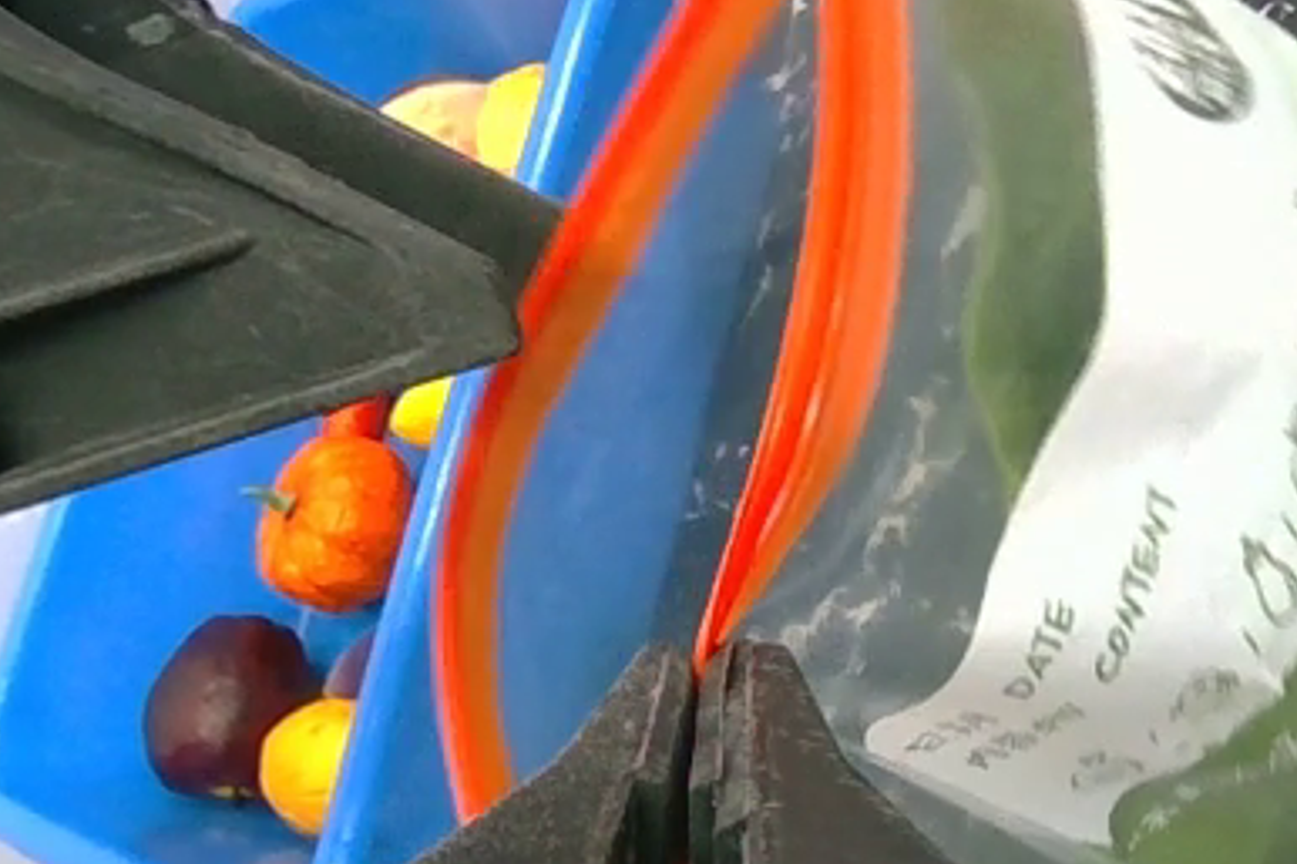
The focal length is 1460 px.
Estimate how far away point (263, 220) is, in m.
0.186
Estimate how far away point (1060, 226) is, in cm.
17.2
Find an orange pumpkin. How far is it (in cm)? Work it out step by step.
Location: (337, 505)
Edges: (307, 602), (356, 434)
Size in the image = sqrt((356 - 307)^2 + (602 - 434)^2) = 175 px
True size ≈ 7.7 cm
Depth = focal length * true size / size in the image = 1460 * 7.7 / 175 = 64.2 cm
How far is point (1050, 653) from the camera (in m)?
0.167
